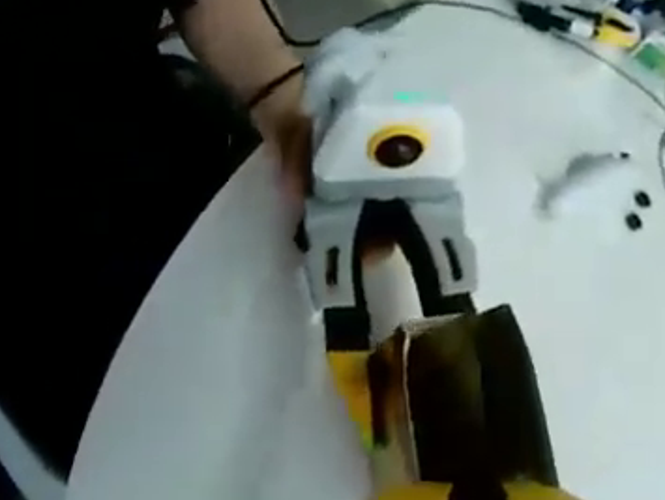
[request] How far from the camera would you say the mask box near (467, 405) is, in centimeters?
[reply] That's 11 centimeters.
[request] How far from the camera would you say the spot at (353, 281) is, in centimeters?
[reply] That's 20 centimeters.
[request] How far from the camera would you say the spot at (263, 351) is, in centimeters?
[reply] That's 26 centimeters.
